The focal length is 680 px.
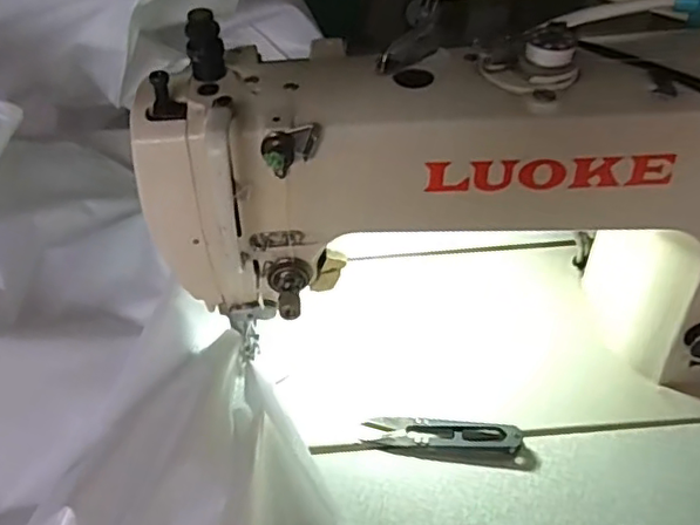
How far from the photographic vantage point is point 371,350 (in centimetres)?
53.4

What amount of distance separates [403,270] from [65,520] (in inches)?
12.98

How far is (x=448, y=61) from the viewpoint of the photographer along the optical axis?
14.72 inches

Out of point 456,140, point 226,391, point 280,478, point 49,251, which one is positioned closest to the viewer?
point 456,140

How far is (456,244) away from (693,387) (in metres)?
0.21

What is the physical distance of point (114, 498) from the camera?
0.38 m

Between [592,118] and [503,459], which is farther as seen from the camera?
[503,459]

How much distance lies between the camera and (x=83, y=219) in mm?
554

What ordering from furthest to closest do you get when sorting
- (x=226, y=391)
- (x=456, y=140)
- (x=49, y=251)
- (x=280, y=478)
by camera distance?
(x=49, y=251), (x=226, y=391), (x=280, y=478), (x=456, y=140)

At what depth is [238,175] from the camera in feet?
1.14

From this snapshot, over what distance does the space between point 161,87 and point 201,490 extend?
225 millimetres

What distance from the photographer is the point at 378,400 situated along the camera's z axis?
49.6cm

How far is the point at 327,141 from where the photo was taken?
33.9 centimetres

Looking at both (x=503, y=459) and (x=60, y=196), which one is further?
(x=60, y=196)

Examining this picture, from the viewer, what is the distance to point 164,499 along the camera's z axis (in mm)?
378

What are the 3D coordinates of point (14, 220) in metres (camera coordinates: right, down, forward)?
(-0.258, -0.032, 0.513)

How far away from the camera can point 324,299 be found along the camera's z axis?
21.88 inches

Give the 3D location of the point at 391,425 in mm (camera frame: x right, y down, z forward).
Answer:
(27, 110, 462)

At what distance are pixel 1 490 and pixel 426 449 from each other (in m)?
0.27

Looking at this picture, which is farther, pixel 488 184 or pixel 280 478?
pixel 280 478

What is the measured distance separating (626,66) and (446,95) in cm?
9.6

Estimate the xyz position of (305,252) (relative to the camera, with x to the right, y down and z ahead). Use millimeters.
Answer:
(-26, -6, 389)

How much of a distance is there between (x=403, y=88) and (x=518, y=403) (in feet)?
0.83
